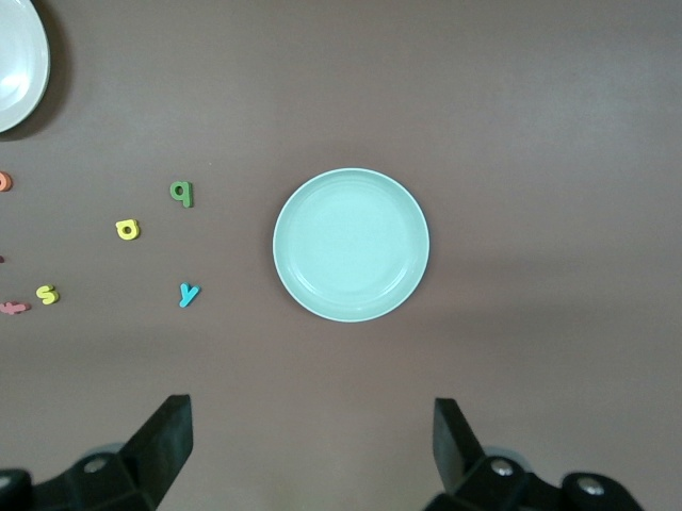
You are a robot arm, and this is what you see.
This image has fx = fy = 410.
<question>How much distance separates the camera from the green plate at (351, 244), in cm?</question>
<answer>That's 54.6 centimeters.</answer>
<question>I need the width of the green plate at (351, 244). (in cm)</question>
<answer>It measures about 19.9 centimeters.</answer>
